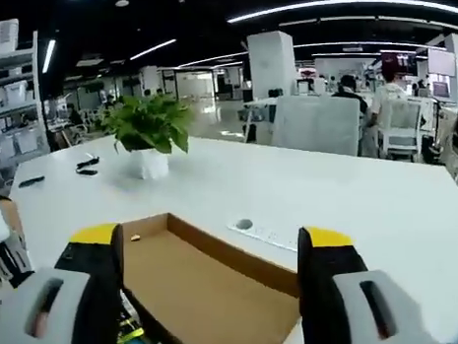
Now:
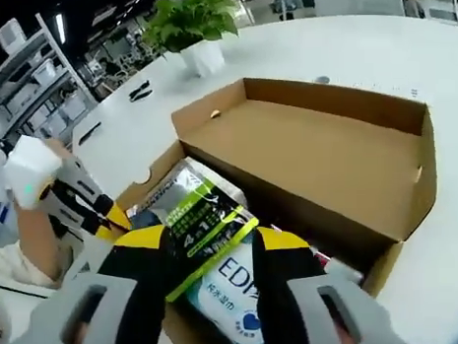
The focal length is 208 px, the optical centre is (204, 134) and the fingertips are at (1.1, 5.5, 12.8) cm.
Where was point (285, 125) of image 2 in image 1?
[184, 269]
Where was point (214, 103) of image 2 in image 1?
[137, 227]
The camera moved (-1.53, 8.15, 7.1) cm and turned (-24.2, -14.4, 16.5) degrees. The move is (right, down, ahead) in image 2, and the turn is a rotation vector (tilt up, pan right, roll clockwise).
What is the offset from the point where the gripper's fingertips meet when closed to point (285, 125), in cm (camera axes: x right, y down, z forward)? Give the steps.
In image 1: (184, 269)
Lens distortion: too large to triangulate
Depth ~ 25.4 cm
Right of the camera ~ 10.3 cm
Down from the camera ~ -1.2 cm
Offset = (right, down, depth) - fingertips = (10.3, -1.2, 25.4) - (1.1, 5.5, 12.8) = (9.2, -6.7, 12.6) cm
Between the fingers? no
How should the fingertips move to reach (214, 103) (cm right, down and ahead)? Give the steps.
In image 1: (137, 227)
Lens distortion: too large to triangulate
Depth ~ 33.4 cm
Right of the camera ~ 1.5 cm
Down from the camera ~ -5.2 cm
Offset = (right, down, depth) - fingertips = (1.5, -5.2, 33.4) - (1.1, 5.5, 12.8) = (0.4, -10.7, 20.6) cm
Between the fingers? no
